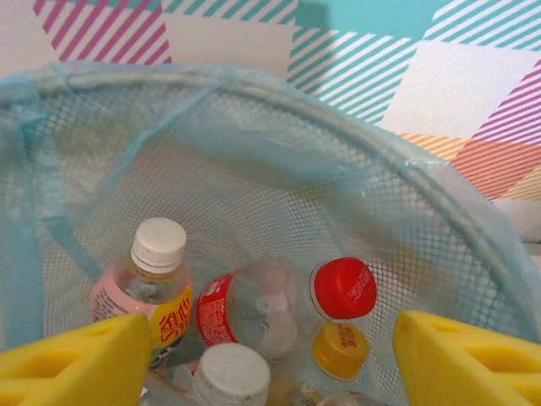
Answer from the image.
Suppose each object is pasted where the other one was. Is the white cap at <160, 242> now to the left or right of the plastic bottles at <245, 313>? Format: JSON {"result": "right"}
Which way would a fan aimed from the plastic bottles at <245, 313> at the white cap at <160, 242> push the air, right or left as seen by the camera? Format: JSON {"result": "left"}
